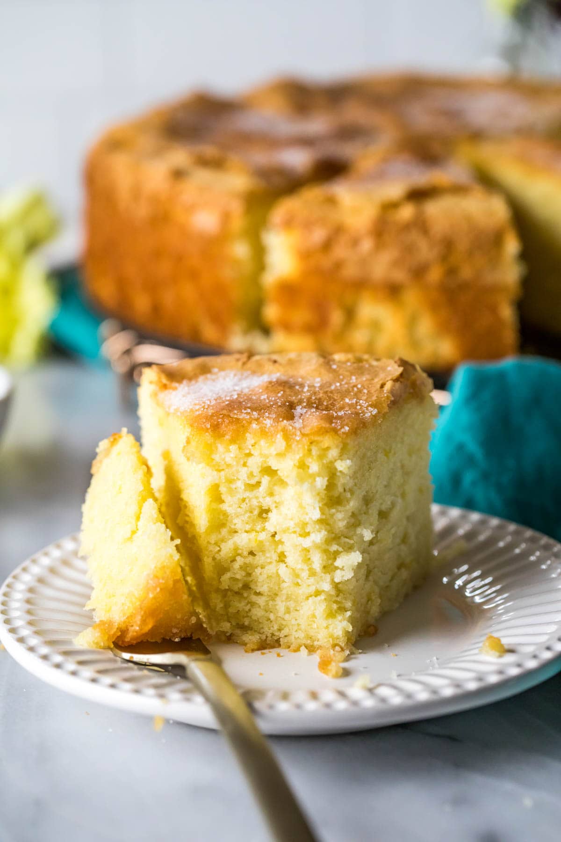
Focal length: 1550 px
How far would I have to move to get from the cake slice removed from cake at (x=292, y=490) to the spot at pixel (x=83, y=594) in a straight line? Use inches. 2.7
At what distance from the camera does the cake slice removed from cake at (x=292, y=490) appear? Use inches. 16.1
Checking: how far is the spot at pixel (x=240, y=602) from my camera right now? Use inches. 16.6
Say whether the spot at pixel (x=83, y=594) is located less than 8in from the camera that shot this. No.
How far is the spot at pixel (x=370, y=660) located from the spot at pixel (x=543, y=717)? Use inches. 1.8
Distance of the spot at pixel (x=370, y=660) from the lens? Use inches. 15.9
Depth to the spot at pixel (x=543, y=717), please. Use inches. 15.7
